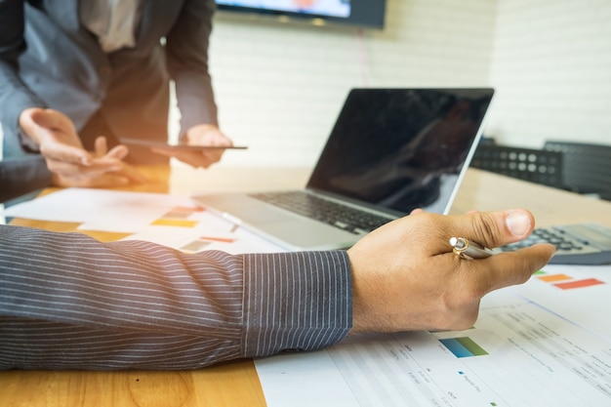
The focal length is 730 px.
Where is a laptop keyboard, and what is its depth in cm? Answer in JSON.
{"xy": [324, 211], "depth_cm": 99.0}
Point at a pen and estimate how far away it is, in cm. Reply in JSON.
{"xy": [468, 249], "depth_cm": 64.7}
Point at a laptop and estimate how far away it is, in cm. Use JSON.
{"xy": [369, 170], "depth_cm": 104.7}
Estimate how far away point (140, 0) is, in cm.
127.2
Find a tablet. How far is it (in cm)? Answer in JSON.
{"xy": [177, 145], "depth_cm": 103.7}
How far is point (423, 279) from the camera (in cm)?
64.2
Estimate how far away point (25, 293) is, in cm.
61.0
